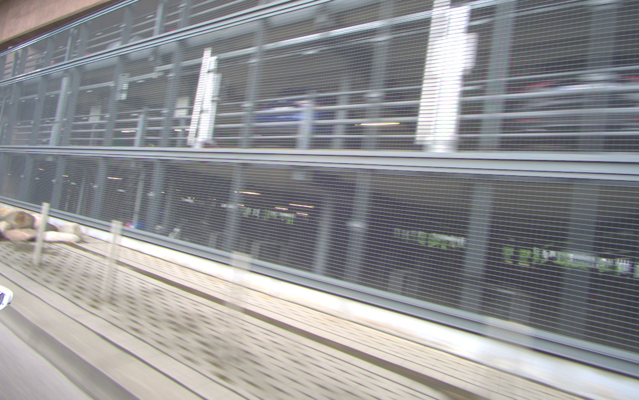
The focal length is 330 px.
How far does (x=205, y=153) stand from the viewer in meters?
6.41

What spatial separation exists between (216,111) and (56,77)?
320 inches

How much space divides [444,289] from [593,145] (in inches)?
296

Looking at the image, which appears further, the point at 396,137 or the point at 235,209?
the point at 235,209

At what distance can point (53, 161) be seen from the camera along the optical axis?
403 inches

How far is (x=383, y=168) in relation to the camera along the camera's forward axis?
447 centimetres

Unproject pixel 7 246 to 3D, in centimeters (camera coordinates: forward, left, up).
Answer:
(585, 558, -65)

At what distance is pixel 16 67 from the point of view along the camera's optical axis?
12.6 m

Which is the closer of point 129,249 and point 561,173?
point 561,173

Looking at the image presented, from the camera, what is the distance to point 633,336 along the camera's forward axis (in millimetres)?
7457

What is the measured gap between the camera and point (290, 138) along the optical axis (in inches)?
213

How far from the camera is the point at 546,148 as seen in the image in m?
3.76

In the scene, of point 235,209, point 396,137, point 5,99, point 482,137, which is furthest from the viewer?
point 5,99

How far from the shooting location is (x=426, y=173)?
420 cm

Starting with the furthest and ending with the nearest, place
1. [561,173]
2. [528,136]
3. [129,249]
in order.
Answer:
[129,249], [528,136], [561,173]

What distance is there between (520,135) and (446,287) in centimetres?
781

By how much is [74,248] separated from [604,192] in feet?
29.2

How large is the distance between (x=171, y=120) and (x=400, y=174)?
18.0ft

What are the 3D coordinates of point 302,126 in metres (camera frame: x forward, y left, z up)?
(5.40, 0.30, 1.31)

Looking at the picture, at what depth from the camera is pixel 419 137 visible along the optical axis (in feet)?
15.0

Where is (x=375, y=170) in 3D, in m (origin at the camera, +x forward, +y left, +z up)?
(4.53, -0.75, 0.51)

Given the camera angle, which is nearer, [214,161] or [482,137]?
[482,137]

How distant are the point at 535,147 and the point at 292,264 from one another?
7748mm
